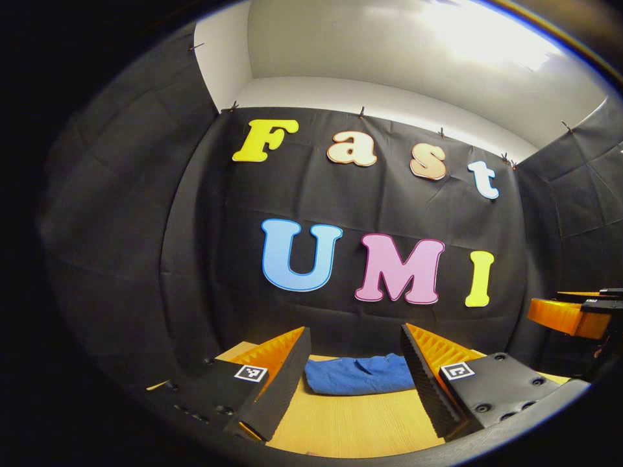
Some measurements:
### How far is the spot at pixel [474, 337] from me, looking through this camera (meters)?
0.620

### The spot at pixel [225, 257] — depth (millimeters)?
892

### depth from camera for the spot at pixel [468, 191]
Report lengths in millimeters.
781

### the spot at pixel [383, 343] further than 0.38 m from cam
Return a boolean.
true

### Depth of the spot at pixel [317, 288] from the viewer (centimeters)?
80.5

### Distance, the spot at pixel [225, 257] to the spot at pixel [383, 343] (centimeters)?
80.5

